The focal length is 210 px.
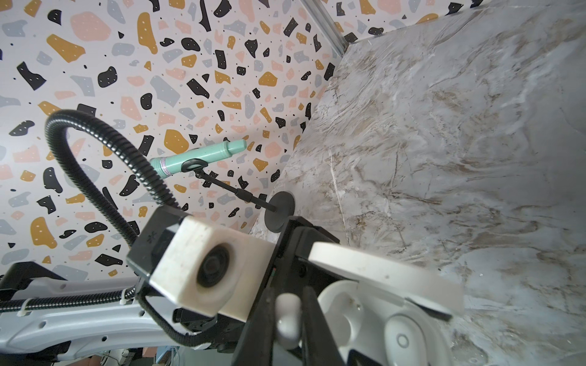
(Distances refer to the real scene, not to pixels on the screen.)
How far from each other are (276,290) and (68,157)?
0.177 metres

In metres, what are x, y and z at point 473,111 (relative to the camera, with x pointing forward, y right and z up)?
(0.339, 0.306, 0.109)

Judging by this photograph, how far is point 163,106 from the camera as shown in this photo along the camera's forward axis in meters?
0.531

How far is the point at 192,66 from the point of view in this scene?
0.538m

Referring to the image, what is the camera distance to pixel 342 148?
521mm

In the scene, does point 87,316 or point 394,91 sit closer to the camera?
point 87,316

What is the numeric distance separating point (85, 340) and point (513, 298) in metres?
0.519

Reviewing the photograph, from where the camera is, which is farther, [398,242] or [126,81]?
[126,81]

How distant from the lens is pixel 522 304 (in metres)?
0.229

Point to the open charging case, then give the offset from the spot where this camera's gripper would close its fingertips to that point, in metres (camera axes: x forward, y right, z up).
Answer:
(365, 304), offset (0.005, 0.038, -0.006)

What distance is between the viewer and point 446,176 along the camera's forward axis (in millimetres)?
331

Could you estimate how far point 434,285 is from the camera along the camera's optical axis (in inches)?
2.63

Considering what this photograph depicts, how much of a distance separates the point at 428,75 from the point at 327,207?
336 mm

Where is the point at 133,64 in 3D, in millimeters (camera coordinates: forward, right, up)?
(480, -367, 258)

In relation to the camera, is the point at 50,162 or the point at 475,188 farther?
the point at 50,162

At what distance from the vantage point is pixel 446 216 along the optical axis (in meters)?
0.310

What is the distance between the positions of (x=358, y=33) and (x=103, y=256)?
96.1cm

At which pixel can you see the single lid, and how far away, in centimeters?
(380, 275), 7.0 centimeters

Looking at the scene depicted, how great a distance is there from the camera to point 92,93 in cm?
46.0
